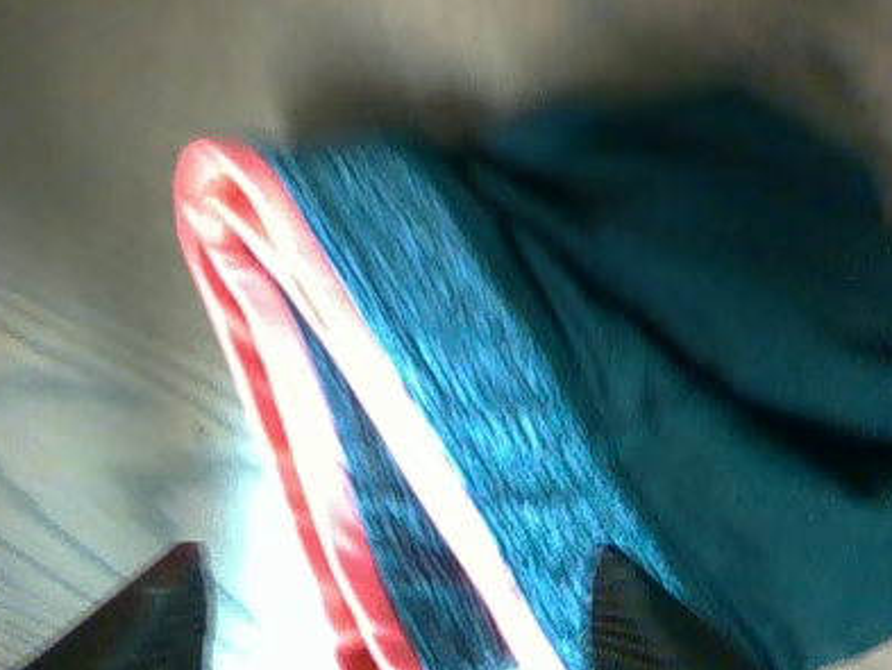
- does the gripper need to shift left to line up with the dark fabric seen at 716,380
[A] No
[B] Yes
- A
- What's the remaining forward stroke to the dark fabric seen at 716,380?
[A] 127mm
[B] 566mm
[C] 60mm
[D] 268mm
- A
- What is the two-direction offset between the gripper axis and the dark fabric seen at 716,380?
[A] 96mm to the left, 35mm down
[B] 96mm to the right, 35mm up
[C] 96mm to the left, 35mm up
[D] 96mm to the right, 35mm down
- D
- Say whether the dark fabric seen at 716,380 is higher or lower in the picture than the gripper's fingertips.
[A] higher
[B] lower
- A
